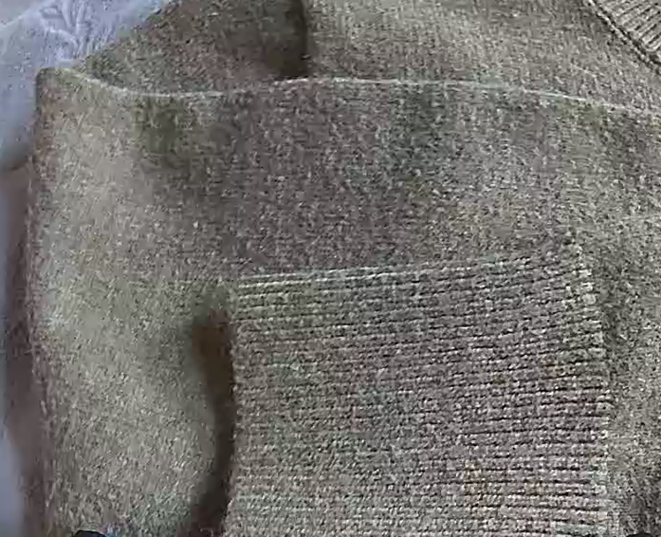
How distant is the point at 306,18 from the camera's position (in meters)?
0.139

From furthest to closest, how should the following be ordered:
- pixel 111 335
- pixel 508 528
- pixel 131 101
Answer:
1. pixel 131 101
2. pixel 111 335
3. pixel 508 528

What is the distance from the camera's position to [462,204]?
0.117 meters

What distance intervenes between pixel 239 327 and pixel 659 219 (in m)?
0.091

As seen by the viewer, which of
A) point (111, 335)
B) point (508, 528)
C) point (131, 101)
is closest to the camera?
point (508, 528)

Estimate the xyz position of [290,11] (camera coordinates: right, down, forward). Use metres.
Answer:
(-0.011, -0.068, 0.142)

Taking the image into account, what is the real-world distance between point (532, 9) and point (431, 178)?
61 mm

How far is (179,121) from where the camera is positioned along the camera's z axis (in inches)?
5.44

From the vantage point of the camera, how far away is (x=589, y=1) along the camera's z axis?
0.135m

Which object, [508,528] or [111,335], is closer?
[508,528]

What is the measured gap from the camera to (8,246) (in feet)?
0.493

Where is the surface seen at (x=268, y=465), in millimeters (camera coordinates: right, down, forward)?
(-11, 35, 101)

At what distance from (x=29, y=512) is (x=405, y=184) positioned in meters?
0.119

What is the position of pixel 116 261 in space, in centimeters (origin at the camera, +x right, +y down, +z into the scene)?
(-4.7, -0.3, 12.4)

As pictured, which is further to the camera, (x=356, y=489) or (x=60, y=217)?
(x=60, y=217)

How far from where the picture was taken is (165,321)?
0.118 m

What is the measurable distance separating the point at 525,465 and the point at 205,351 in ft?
0.215

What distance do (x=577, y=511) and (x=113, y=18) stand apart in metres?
0.194

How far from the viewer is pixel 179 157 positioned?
0.439ft

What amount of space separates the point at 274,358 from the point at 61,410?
4.9 cm

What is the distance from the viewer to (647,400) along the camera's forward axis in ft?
0.316

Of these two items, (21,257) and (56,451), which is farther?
(21,257)

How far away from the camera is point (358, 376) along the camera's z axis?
0.104 m
